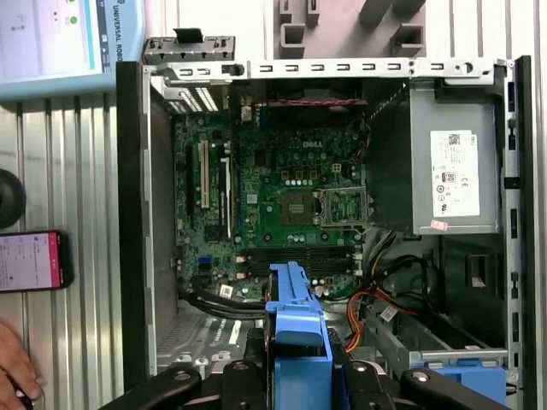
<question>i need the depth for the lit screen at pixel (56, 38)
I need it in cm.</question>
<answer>42.8 centimeters</answer>
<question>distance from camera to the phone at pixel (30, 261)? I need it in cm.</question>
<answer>44.5 centimeters</answer>
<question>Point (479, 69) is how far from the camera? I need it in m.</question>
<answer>0.290 meters</answer>
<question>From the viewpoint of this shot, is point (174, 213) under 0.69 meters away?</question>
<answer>yes</answer>
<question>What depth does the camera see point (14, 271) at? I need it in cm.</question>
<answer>44.6 centimeters</answer>
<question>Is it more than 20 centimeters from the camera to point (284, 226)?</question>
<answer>yes</answer>
